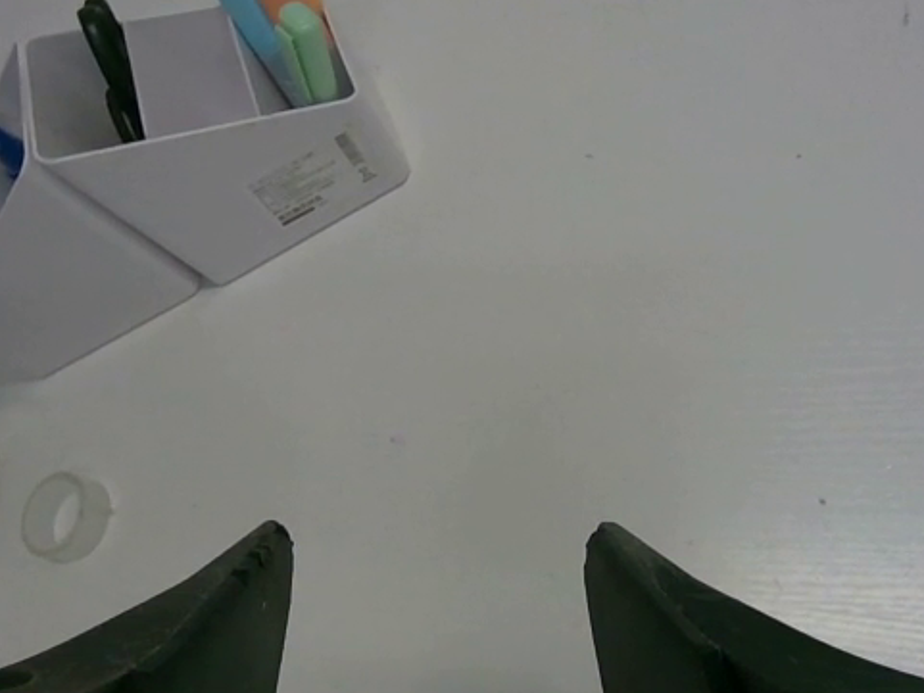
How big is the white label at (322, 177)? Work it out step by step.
Actual span: about 6.1 cm
Opposite edges: (268, 208), (363, 154)
Span in the image = sqrt((363 - 268)^2 + (208 - 154)^2) = 109 px
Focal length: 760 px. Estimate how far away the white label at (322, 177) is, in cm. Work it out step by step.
Distance = focal length * actual span / span in the image = 760 * 6.1 / 109 = 42.5 cm
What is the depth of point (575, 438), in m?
0.356
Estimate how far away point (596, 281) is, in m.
0.378
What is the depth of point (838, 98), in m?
0.361
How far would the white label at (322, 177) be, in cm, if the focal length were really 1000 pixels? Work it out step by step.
Distance = focal length * actual span / span in the image = 1000 * 6.1 / 109 = 56.0 cm
